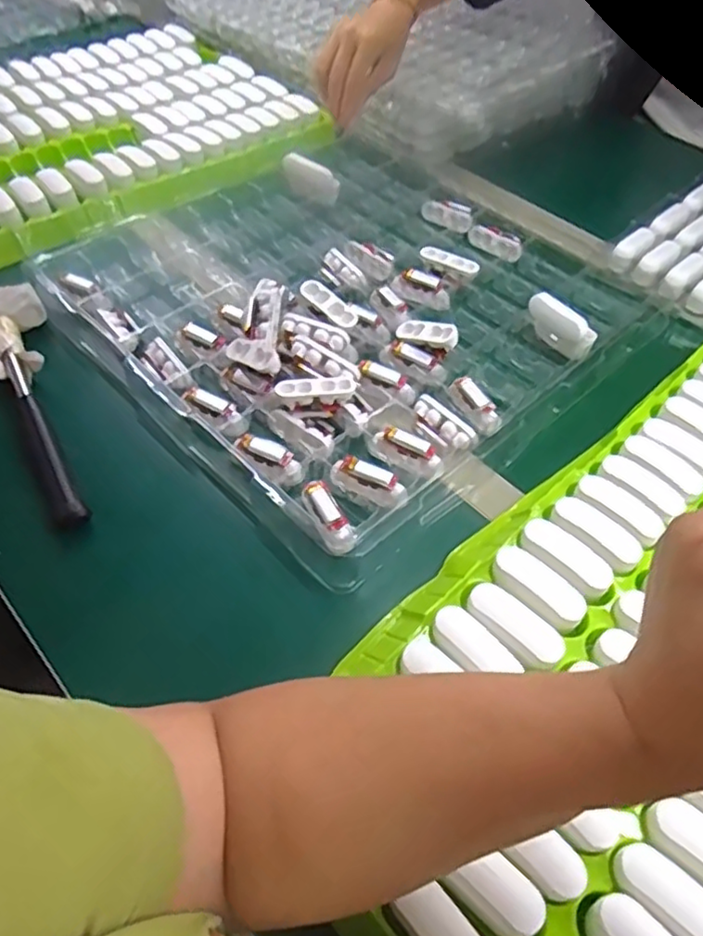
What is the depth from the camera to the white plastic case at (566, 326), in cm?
61.6
